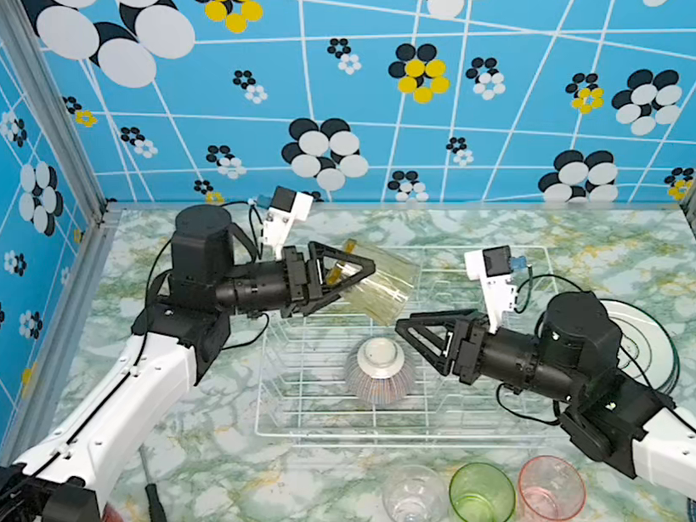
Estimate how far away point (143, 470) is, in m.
0.896
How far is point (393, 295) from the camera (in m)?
0.706
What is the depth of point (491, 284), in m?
0.674
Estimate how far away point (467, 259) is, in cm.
67.5
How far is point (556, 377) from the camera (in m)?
0.635
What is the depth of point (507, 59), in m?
1.033
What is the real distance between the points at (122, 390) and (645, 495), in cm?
72.6
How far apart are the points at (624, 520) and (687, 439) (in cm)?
37.5
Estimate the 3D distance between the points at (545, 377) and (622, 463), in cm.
10.5
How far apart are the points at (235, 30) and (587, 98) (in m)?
0.603
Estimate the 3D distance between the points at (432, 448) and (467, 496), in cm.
8.6
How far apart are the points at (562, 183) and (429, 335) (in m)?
0.631
